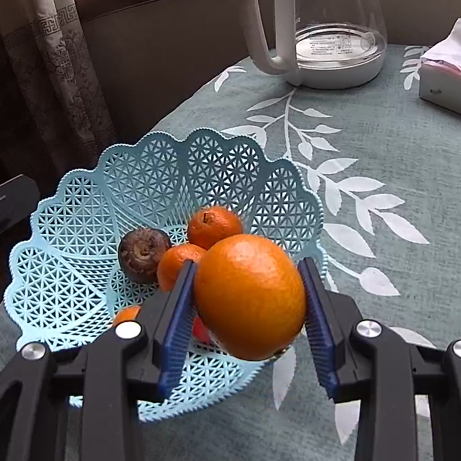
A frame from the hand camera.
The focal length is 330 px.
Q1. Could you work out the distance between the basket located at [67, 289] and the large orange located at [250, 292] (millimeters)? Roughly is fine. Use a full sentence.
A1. The basket located at [67, 289] and the large orange located at [250, 292] are 182 mm apart.

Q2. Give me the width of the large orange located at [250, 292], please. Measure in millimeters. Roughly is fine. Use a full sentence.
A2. To fit around the large orange located at [250, 292], the fingers should spread 34 mm.

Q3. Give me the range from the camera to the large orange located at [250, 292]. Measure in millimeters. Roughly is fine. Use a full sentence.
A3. The estimated depth of the large orange located at [250, 292] from the camera is 93 mm.

